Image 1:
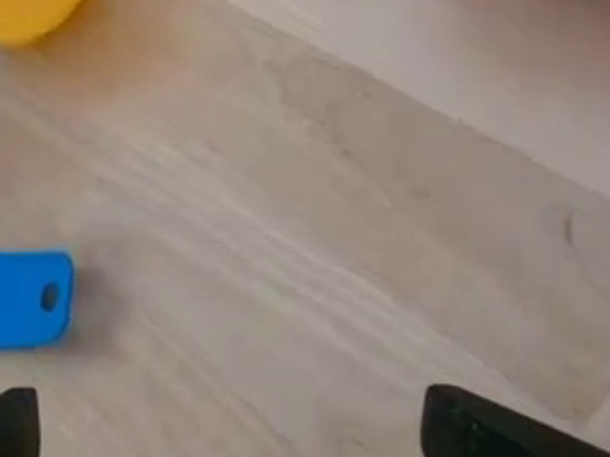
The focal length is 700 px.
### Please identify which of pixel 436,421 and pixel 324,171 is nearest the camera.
pixel 436,421

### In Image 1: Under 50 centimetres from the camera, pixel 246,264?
yes

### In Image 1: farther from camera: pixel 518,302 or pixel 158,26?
pixel 158,26

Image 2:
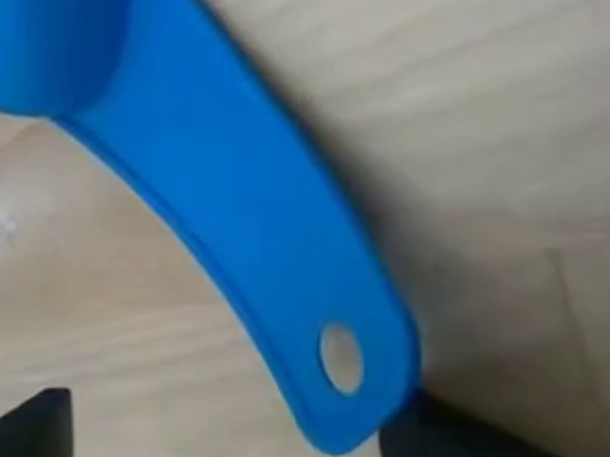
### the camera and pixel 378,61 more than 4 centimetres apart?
yes

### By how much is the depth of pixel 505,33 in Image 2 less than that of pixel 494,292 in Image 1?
10.4 centimetres

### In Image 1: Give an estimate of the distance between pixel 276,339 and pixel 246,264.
2.4 centimetres

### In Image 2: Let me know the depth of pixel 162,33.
10.1 centimetres

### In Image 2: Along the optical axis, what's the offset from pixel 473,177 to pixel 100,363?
5.3 centimetres

